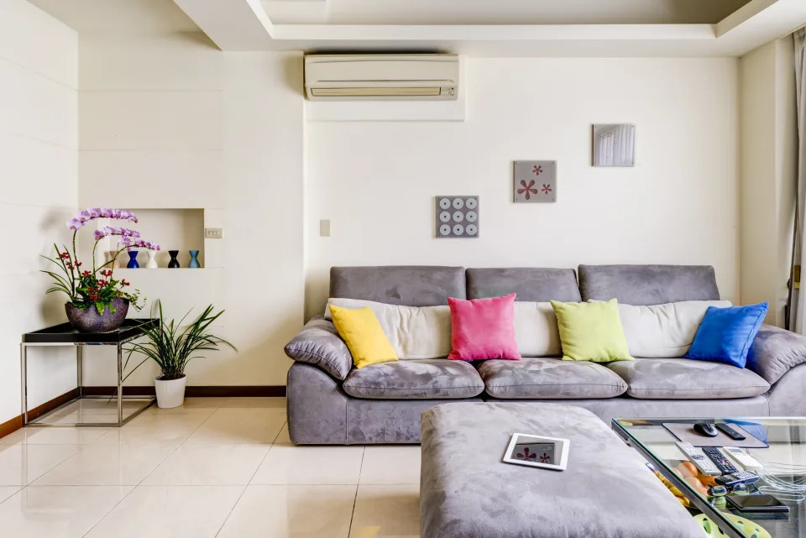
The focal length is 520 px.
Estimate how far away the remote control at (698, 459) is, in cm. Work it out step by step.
Edges: (682, 441), (715, 476)
Real span parallel to the image plane ~ 16.9 cm
Span in the image = sqrt((715 - 682)**2 + (476 - 441)**2) = 48 px
Distance from the camera = focal length * real span / span in the image = 520 * 16.9 / 48 = 183.1 cm
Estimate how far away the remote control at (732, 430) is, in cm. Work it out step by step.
Edges: (717, 422), (742, 440)
Real span parallel to the image plane ~ 12.1 cm
Span in the image = sqrt((742 - 717)**2 + (440 - 422)**2) = 31 px
Distance from the camera = focal length * real span / span in the image = 520 * 12.1 / 31 = 203.0 cm
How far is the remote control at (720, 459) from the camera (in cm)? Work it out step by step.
Edges: (701, 448), (738, 471)
Real span parallel to the image plane ~ 15.2 cm
Span in the image = sqrt((738 - 701)**2 + (471 - 448)**2) = 44 px
Distance from the camera = focal length * real span / span in the image = 520 * 15.2 / 44 = 179.6 cm
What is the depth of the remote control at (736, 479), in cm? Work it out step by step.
Edges: (715, 481), (758, 476)
Real span parallel to the image plane ~ 14.1 cm
Span in the image = sqrt((758 - 715)**2 + (481 - 476)**2) = 43 px
Distance from the camera = focal length * real span / span in the image = 520 * 14.1 / 43 = 170.5 cm
